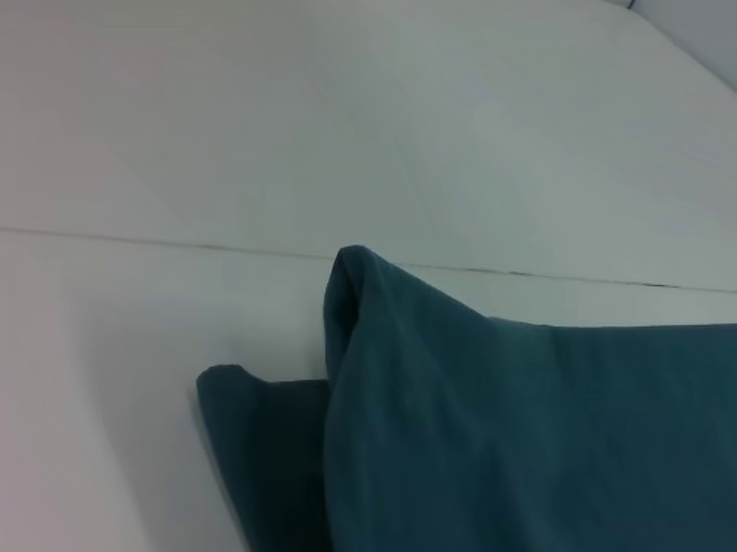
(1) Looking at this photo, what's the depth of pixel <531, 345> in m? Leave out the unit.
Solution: 0.416
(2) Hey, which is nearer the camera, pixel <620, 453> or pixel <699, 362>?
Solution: pixel <620, 453>
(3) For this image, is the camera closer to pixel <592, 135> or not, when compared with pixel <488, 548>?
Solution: No
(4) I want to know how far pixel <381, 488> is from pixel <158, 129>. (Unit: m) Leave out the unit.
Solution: 0.236
